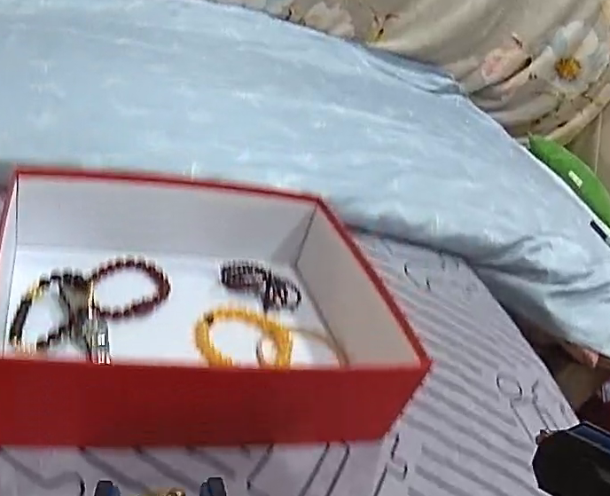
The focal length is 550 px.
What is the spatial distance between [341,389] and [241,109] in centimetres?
45.5

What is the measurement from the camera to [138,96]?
1.936 ft

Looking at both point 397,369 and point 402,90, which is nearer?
point 397,369

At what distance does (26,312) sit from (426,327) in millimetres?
305

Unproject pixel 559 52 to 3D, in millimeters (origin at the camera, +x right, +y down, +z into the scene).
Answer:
(648, -493, 1184)

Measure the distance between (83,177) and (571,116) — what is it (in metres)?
1.29

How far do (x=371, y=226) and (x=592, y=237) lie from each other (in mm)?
537

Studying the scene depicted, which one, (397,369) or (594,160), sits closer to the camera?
(397,369)

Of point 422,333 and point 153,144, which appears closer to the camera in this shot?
point 422,333

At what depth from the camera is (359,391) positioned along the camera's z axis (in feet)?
0.91

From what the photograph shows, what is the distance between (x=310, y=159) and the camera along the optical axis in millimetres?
576

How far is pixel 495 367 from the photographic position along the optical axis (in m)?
0.43

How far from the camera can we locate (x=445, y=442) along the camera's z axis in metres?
0.34

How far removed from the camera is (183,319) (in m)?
0.34

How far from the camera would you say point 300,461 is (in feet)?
0.92

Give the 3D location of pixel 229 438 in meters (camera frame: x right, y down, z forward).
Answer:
(-0.037, 0.098, 0.268)

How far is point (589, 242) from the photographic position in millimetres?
805

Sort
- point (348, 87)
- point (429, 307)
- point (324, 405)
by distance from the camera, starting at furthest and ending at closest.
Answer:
point (348, 87)
point (429, 307)
point (324, 405)

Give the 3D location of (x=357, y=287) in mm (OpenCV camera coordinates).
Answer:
(36, 26, 366)

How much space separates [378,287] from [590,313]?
1.533 feet

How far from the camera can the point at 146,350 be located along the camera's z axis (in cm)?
31.1

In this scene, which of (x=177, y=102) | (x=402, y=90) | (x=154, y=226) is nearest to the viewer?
(x=154, y=226)

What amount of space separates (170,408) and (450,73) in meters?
1.26
